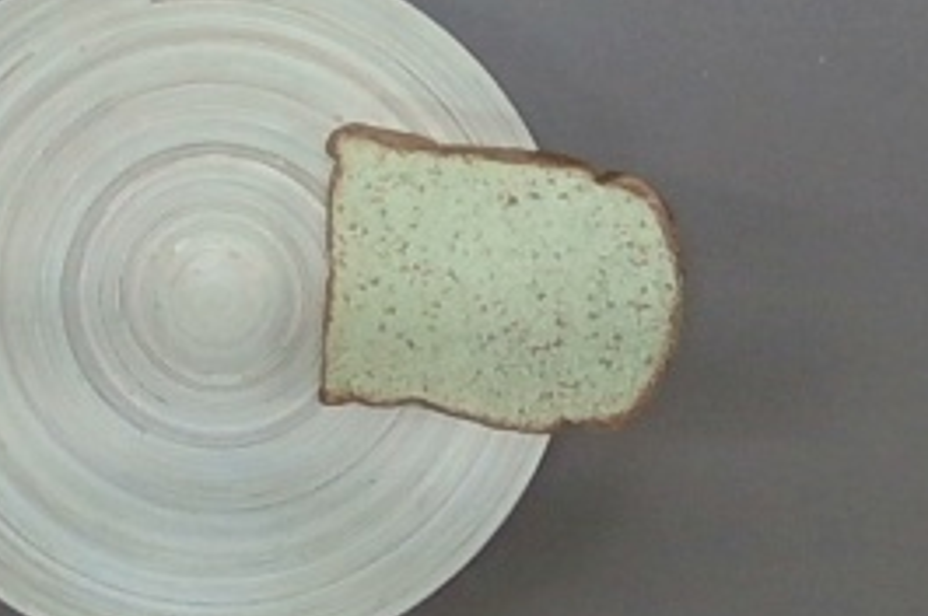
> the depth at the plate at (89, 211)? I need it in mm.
575 mm
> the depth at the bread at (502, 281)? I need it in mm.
529 mm
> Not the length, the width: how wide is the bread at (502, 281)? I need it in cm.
14.0 cm
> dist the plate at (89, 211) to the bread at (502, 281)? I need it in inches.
7.0 in
